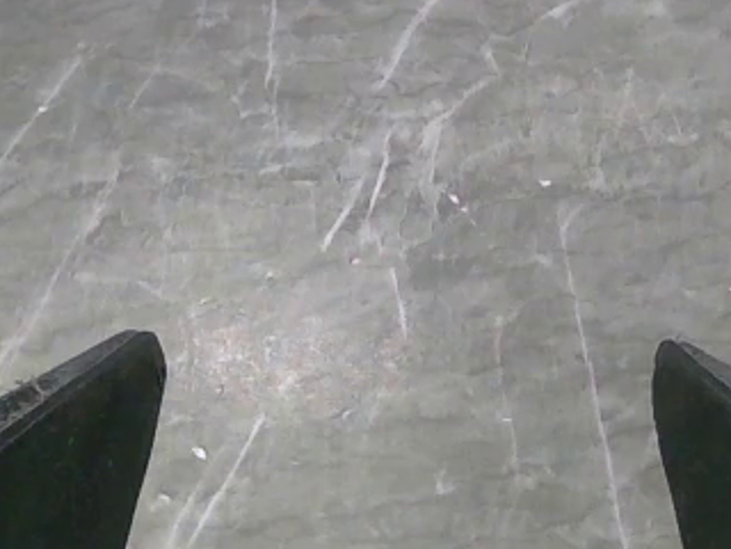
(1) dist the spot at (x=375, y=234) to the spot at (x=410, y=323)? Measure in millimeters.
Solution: approximately 28 mm
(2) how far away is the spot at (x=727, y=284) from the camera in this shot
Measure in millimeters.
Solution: approximately 237 mm
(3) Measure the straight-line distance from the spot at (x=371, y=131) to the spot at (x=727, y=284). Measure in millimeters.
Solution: approximately 109 mm
